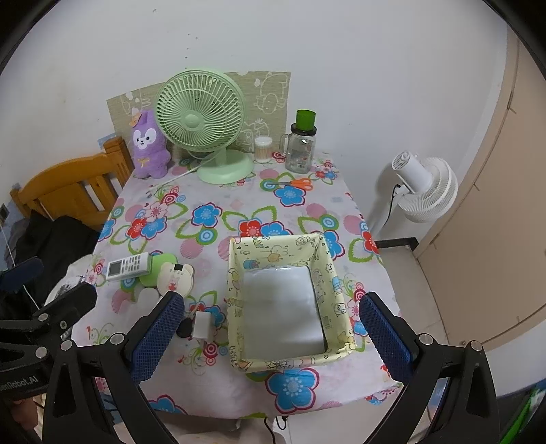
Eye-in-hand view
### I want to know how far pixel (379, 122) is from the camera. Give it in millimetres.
628 mm

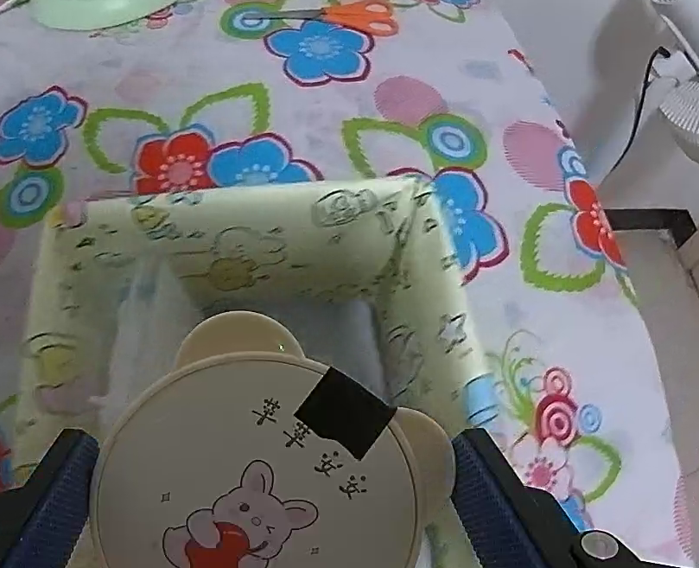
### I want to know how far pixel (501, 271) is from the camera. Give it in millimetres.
308 mm

